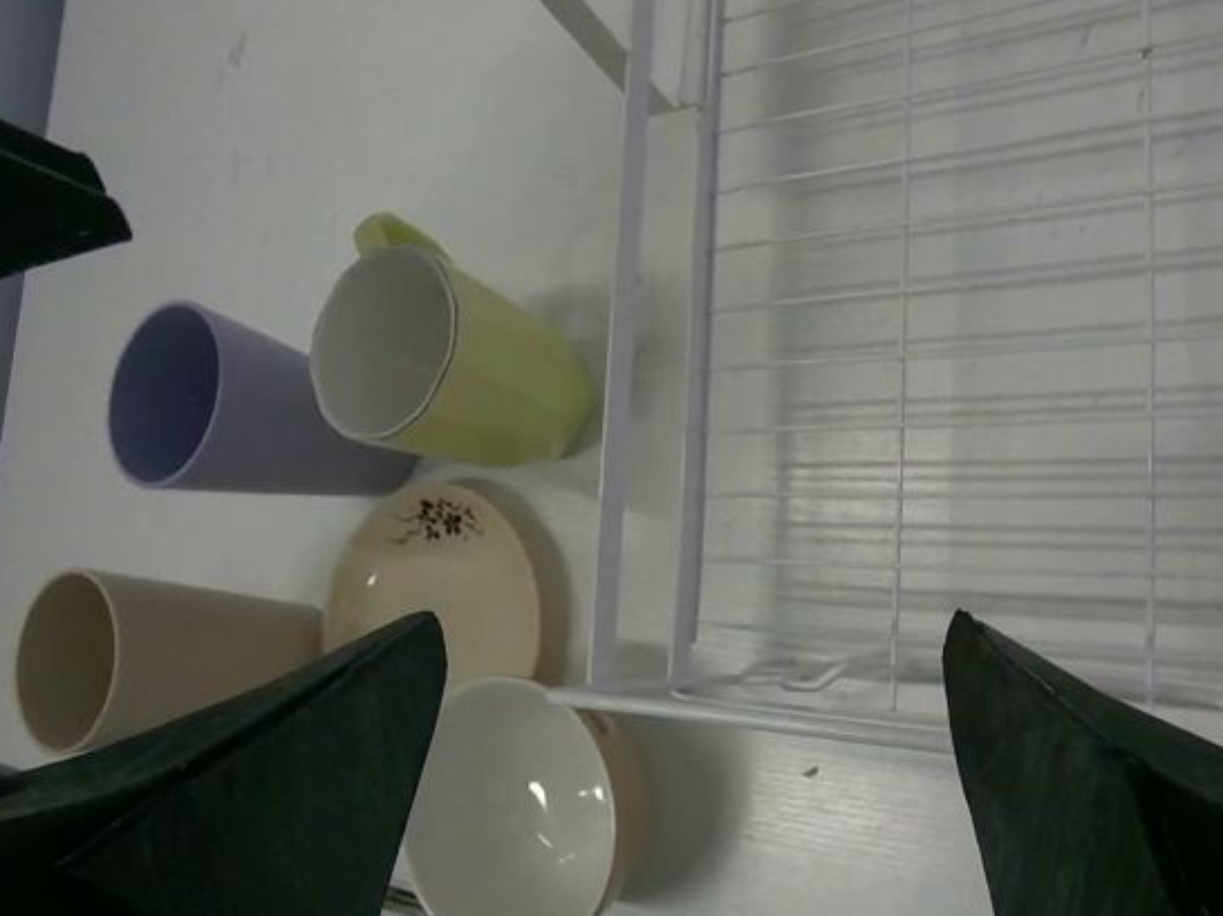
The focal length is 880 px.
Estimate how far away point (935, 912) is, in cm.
34.6
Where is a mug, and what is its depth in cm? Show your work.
Location: (520, 386)
Opposite edges: (329, 295), (557, 458)
Apparent size = sqrt((557 - 329)^2 + (458 - 295)^2) = 280 px
Actual size: about 12.3 cm
Distance = focal length * actual size / apparent size = 880 * 12.3 / 280 = 38.7 cm
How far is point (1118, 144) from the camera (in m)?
0.344
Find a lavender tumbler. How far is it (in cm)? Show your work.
Location: (178, 402)
Opposite edges: (260, 492), (266, 338)
Apparent size = sqrt((266 - 260)^2 + (492 - 338)^2) = 154 px
Actual size: about 7.4 cm
Distance = focal length * actual size / apparent size = 880 * 7.4 / 154 = 42.3 cm
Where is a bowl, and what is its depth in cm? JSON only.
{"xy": [527, 820], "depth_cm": 42.8}
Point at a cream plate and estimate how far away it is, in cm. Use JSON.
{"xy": [437, 547], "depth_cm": 47.8}
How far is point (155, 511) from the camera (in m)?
0.602
